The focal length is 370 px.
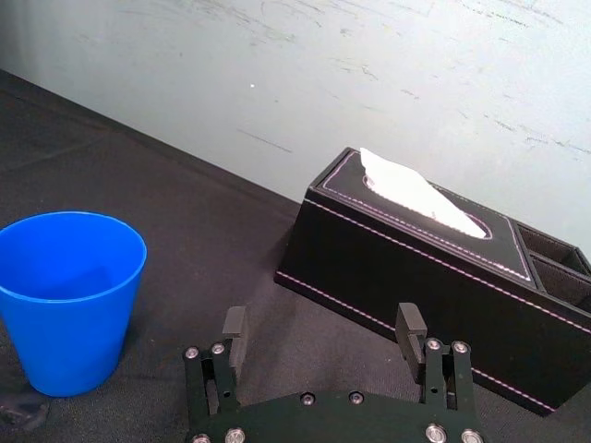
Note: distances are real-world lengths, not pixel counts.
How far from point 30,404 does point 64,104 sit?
0.41 metres

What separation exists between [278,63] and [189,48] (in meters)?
0.18

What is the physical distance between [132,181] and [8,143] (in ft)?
0.41

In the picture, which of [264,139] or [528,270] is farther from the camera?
[264,139]

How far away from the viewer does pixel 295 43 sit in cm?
60.8

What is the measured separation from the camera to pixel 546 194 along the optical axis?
576 millimetres

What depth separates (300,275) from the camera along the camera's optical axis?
0.30 m

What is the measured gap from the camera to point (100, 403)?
19.2 cm

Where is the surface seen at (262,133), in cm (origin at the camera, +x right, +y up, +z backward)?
(-7.0, 18.0, -69.6)

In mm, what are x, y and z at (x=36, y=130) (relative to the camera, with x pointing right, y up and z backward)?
(-287, 106, -394)

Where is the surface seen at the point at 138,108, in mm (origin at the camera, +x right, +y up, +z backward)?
(-340, 253, -767)

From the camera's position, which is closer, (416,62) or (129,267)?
(129,267)

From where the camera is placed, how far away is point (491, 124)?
56.0 cm

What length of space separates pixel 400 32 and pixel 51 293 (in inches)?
22.24

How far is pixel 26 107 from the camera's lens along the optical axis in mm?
429

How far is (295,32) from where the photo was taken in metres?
0.60

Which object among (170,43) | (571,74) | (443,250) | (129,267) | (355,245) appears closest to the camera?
(129,267)

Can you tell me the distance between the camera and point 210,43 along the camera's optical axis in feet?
2.16

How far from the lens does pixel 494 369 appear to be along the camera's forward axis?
274 millimetres

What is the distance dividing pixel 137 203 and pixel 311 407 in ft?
0.94

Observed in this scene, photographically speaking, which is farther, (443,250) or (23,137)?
(23,137)

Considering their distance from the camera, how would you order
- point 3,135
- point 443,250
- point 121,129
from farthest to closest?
point 121,129
point 3,135
point 443,250

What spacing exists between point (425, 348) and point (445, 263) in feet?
0.36
